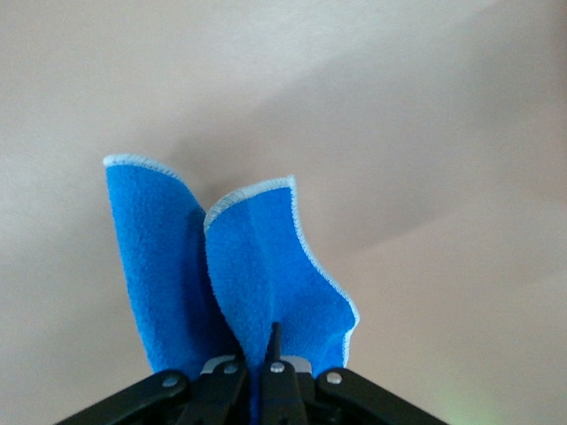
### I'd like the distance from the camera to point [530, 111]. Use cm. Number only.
36.4

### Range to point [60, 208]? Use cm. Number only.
36.5

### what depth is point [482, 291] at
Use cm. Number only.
44.7

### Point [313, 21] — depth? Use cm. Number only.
31.8

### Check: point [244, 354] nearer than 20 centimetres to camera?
Yes

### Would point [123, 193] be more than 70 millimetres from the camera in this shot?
Yes

